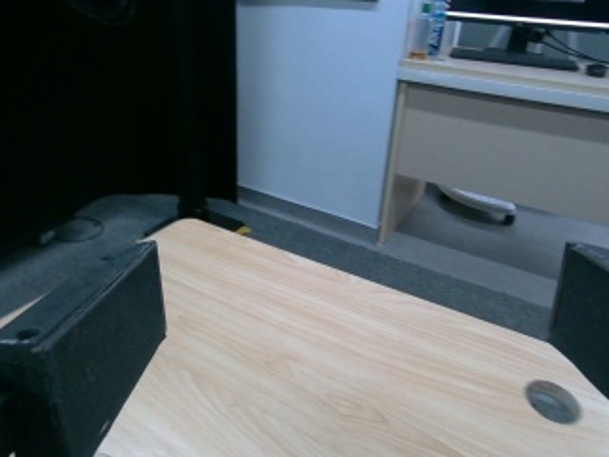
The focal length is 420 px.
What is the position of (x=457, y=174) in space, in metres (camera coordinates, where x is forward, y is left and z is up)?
(1.470, -0.553, 0.196)

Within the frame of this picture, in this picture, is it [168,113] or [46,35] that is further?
[168,113]

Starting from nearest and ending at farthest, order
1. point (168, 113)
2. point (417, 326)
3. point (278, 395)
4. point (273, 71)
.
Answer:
1. point (278, 395)
2. point (417, 326)
3. point (168, 113)
4. point (273, 71)

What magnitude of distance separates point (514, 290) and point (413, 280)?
1.213 feet

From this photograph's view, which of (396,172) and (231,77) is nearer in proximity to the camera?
(231,77)

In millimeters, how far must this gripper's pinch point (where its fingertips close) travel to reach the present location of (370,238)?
1666

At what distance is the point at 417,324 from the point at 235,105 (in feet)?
4.089

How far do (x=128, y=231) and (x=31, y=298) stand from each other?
0.466 meters

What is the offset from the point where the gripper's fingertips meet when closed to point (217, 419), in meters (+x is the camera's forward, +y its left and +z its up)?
(0.255, 0.089, -0.163)

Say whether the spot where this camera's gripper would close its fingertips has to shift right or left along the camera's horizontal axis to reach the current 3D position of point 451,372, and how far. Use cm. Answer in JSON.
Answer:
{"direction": "right", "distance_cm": 13.9}

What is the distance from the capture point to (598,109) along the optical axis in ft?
3.765

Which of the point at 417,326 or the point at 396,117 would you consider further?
the point at 396,117

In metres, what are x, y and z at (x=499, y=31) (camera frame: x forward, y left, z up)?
(1.817, -0.878, 0.887)

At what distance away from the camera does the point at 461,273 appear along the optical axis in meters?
1.576

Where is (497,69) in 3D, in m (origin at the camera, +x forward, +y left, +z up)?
(1.330, -0.635, 0.523)

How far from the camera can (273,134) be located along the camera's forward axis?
178.0cm

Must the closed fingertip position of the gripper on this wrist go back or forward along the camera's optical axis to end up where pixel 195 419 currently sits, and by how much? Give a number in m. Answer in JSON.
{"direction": "forward", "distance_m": 0.255}

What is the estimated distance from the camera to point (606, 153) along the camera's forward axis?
47.09 inches

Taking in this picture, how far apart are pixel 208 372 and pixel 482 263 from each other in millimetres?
1470

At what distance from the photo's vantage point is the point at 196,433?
356mm

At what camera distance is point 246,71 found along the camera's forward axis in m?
1.701

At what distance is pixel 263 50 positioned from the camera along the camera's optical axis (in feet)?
5.298

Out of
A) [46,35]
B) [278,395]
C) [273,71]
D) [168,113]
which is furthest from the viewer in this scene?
[273,71]

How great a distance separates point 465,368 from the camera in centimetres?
42.5

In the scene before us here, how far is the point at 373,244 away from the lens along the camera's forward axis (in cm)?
173.7

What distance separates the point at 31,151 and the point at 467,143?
142.1 centimetres

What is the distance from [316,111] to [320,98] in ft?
0.180
